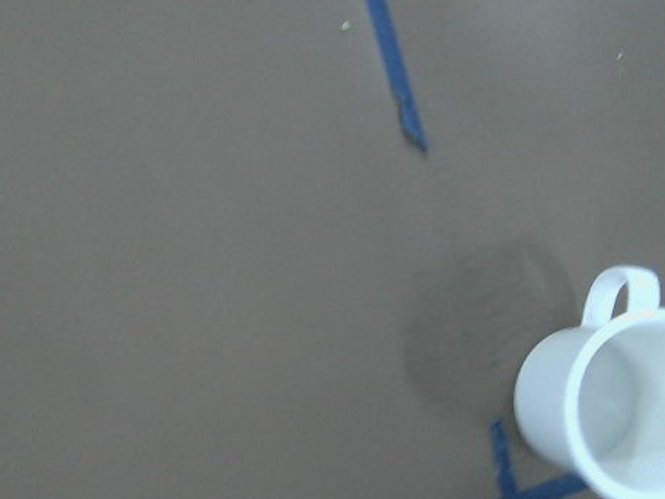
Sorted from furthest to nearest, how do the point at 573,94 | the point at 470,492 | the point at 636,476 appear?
the point at 573,94
the point at 470,492
the point at 636,476

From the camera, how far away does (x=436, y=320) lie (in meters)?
0.321

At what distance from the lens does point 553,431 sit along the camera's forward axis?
0.269 meters

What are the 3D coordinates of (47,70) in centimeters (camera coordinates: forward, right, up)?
(31.9, -12.9, 8.1)

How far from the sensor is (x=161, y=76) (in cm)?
32.4

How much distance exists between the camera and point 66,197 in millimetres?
311

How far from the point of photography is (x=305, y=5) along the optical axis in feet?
1.102

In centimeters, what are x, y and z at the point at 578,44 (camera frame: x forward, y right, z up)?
(35.1, 12.6, 10.5)

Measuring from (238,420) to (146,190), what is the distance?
0.370 ft

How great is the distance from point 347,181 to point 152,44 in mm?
110

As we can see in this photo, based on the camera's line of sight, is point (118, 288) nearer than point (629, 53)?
Yes

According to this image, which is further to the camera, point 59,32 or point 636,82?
point 636,82

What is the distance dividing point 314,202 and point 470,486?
0.153 m

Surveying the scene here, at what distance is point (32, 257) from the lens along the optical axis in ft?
1.004

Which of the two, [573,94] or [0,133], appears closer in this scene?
[0,133]

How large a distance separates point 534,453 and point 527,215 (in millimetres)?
116

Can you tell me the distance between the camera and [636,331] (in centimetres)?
28.9

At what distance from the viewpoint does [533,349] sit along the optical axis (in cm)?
32.4

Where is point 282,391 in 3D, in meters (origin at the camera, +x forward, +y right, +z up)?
(0.308, -0.023, -0.065)

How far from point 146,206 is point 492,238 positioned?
0.164 metres

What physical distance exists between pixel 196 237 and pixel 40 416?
0.339ft

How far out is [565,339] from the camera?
0.968 feet

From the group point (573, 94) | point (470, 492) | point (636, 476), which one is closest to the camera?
point (636, 476)
